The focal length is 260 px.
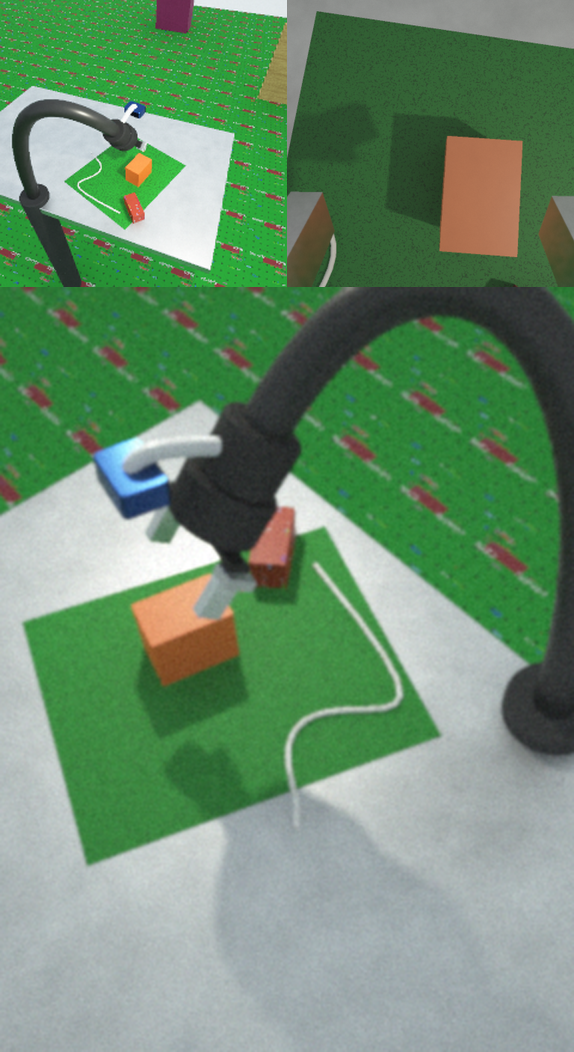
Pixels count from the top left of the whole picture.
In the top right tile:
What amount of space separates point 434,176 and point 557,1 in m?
0.21

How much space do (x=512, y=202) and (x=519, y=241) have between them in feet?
0.27

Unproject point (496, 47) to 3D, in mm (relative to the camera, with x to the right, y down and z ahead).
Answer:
(66, -95, 254)

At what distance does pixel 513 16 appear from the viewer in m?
0.26

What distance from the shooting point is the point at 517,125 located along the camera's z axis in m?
0.25

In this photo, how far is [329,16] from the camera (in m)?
0.26

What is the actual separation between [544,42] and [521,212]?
0.550ft

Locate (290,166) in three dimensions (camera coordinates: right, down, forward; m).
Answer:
(-0.135, 0.022, 0.254)

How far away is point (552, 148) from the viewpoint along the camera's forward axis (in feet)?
0.80

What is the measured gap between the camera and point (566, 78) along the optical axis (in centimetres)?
24.9

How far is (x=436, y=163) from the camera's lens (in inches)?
9.76

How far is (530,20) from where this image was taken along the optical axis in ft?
0.84

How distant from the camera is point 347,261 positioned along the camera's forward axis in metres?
0.24

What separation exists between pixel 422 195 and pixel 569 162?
0.14 meters

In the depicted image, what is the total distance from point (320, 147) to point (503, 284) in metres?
0.22

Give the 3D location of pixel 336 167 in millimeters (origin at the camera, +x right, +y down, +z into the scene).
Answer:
(-90, 23, 252)

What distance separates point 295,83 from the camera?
0.26 m
